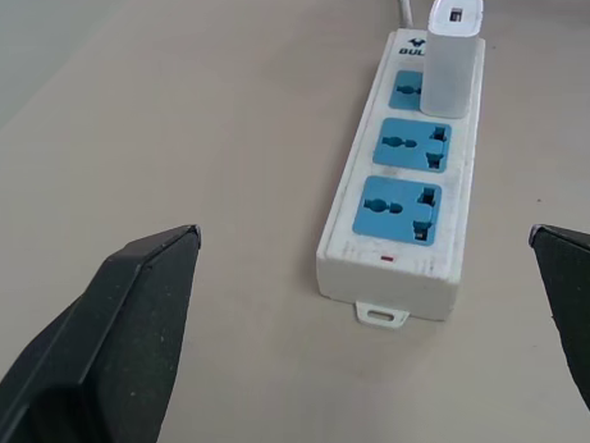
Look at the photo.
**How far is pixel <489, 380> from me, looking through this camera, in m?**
I'd say 0.194 m.

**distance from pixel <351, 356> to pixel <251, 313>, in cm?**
Somewhere around 4.8 cm.

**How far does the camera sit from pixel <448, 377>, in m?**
The depth is 0.197 m.

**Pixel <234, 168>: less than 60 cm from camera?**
Yes

